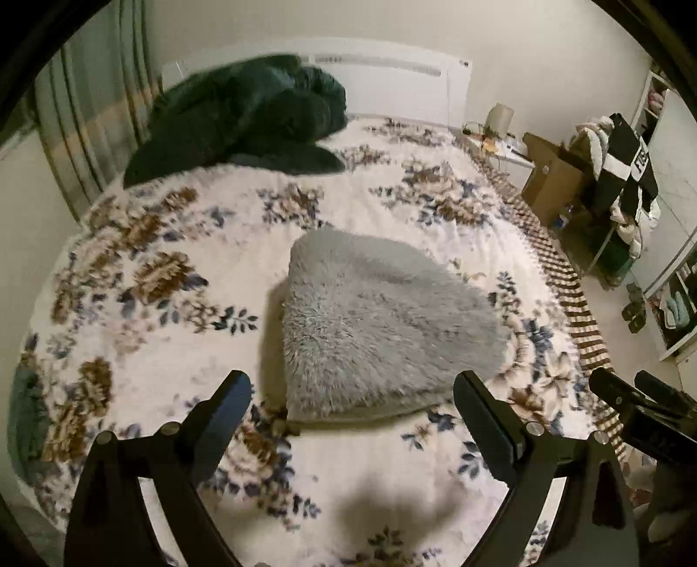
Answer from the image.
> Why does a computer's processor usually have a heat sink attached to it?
It draws heat away from the processor so that it doesn't overheat.
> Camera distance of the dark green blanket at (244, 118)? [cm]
about 77.4 centimeters
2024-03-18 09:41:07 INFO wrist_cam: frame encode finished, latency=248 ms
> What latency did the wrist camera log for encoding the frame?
248 ms
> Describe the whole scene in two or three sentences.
A bedroom is seen from above the foot of a bed, with black gripper fingers reaching in from the bottom of the view. The bed has a floral cover with a fluffy grey item in the middle and a dark green bundle near the white headboard. A curtain hangs on the left, while a cardboard box, a pile of clothes and shelves are on the right.
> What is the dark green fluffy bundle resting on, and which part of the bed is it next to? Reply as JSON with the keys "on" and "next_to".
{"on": "bed", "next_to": "headboard"}
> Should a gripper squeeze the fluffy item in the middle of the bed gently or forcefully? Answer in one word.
Gently
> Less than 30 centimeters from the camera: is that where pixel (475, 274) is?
nope
